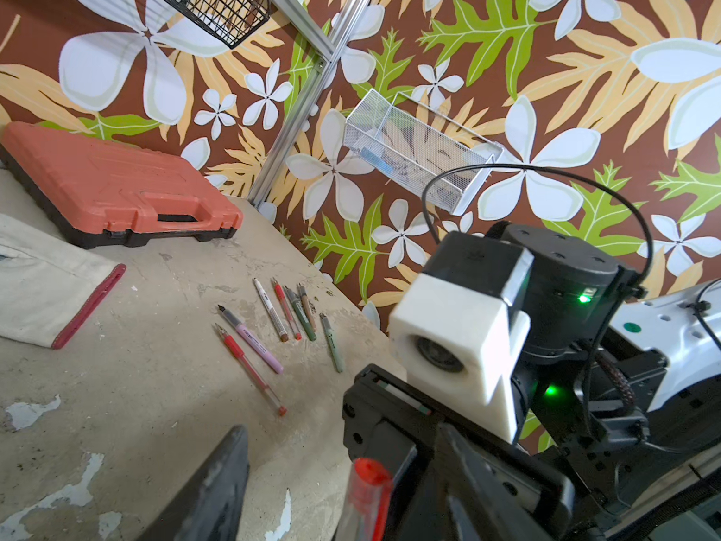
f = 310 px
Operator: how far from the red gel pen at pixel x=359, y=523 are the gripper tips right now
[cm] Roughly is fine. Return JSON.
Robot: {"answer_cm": 2}
